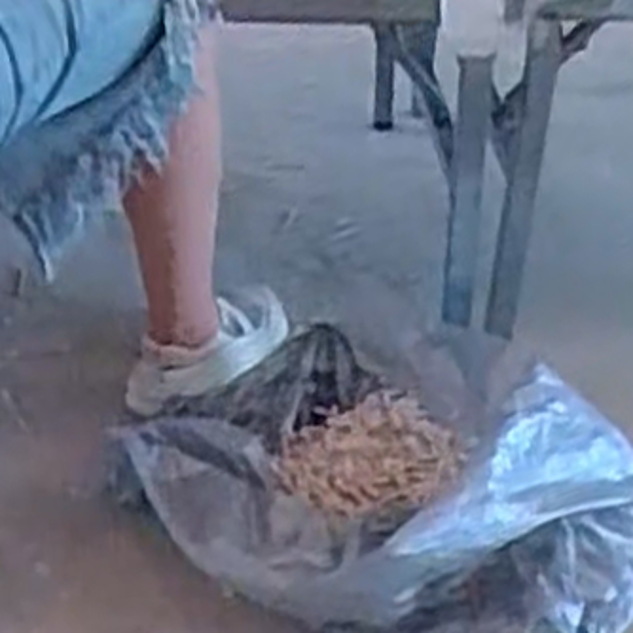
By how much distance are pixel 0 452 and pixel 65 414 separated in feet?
0.267

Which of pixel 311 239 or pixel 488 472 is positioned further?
pixel 311 239

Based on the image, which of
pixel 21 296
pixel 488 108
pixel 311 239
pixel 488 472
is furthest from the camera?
pixel 311 239

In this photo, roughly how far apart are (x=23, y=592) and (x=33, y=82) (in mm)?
486

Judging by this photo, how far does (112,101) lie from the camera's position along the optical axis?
1179 mm

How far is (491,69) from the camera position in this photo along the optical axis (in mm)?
1465

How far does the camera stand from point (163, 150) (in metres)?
1.240

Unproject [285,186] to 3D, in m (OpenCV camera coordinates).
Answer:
(-0.041, -0.173, 1.868)

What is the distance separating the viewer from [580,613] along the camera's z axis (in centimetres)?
120.5

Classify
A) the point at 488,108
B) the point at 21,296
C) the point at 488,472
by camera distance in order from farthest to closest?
the point at 21,296, the point at 488,108, the point at 488,472

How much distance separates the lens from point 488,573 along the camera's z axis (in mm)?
1236

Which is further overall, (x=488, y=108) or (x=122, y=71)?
(x=488, y=108)

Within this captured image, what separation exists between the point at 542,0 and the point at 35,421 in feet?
2.333

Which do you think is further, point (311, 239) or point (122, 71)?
point (311, 239)

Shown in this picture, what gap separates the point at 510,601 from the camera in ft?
3.987

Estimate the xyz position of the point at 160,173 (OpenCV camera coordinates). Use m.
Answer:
(-0.142, -0.130, 1.278)

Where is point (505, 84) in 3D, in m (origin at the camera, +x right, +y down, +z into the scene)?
(0.198, -0.243, 1.459)

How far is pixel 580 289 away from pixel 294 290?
16.37 inches

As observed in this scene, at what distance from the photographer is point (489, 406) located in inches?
53.30

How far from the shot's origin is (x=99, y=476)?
4.866 ft

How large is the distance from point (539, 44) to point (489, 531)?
53.8 cm

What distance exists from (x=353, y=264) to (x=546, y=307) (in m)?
0.322

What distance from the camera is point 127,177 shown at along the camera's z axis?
126.0 centimetres
